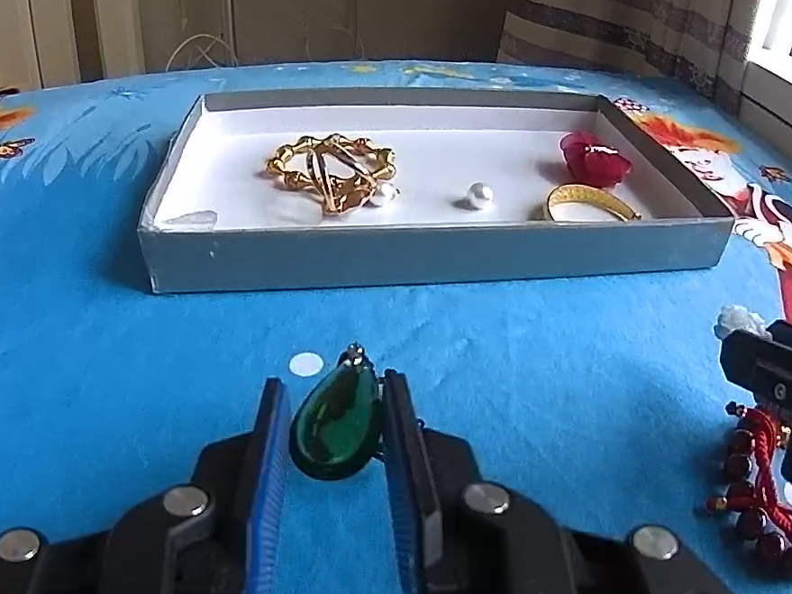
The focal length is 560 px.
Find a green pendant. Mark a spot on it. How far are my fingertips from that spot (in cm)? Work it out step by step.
Where the fingertips would meet: at (335, 405), depth ≈ 13.1 cm
Green pendant: at (337, 424), depth ≈ 12.1 cm
Ahead = object depth - fingertip depth = 12.1 - 13.1 = -1.0 cm
Right of the fingertips ≈ 0.0 cm
Down from the fingertips ≈ 0.2 cm
Total distance = sqrt(ahead^2 + right^2 + down^2) = sqrt((-1.0)^2 + 0.0^2 + 0.2^2) = 1.0 cm
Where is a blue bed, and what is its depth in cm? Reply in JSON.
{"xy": [69, 352], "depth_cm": 20.8}
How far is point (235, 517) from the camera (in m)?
0.071
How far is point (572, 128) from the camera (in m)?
0.375
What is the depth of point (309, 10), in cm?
92.9
